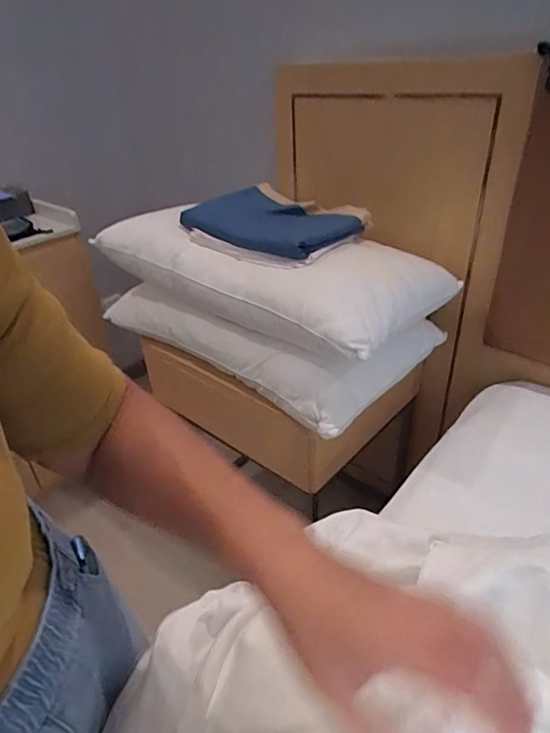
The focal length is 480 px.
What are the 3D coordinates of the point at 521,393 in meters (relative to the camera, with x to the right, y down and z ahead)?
(0.507, 0.055, 0.991)

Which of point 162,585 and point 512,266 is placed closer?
point 512,266

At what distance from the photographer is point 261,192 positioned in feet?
3.55

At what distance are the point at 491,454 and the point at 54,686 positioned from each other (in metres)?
0.76

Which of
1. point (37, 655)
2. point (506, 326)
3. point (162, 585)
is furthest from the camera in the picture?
point (162, 585)

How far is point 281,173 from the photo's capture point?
1.24m

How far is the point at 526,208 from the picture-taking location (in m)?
0.92

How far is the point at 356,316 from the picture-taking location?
781 millimetres

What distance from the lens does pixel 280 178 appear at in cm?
125.0

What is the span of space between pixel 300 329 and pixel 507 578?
0.46 m

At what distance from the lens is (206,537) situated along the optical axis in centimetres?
31.5

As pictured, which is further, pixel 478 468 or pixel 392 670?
pixel 478 468

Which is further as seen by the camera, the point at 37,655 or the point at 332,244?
the point at 332,244

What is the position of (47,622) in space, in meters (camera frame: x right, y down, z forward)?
(-0.160, 0.181, 0.340)

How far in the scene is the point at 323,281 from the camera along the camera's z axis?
0.84m

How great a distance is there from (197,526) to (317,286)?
1.914ft

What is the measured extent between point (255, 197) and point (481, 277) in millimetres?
534

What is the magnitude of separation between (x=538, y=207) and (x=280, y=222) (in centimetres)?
50.0

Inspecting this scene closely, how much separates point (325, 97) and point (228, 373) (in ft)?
2.16

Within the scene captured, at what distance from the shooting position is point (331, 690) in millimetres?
249

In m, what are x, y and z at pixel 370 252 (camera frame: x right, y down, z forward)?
(0.183, -0.220, 0.928)

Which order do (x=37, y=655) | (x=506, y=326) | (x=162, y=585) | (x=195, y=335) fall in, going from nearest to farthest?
(x=37, y=655)
(x=195, y=335)
(x=506, y=326)
(x=162, y=585)

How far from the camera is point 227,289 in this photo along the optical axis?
0.87 m
